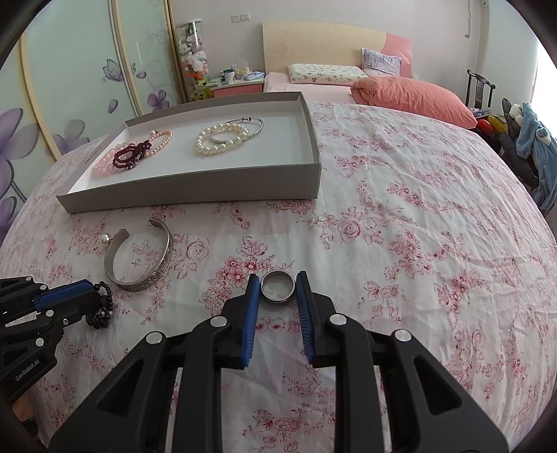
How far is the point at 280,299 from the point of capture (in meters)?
0.119

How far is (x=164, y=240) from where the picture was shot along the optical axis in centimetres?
15.7

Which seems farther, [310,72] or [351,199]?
[310,72]

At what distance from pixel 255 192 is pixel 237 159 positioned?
0.239 ft

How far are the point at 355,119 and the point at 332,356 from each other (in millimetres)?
322

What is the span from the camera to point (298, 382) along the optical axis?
92 millimetres

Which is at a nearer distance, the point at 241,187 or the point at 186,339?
the point at 186,339

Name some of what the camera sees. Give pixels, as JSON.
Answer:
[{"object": "ring", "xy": [277, 286]}]

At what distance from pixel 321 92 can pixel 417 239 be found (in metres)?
1.457

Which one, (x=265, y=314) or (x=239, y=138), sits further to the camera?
(x=239, y=138)

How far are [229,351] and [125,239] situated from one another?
0.514 ft

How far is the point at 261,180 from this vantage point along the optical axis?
0.157 meters

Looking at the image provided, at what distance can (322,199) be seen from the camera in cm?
17.6

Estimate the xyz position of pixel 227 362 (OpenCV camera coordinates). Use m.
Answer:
(-0.018, 0.048, 0.064)

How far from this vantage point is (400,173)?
197 millimetres

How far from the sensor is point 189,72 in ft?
5.037

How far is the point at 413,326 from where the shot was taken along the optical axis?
0.104m

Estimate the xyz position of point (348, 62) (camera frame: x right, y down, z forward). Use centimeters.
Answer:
(67.9, -157.2, 153.3)
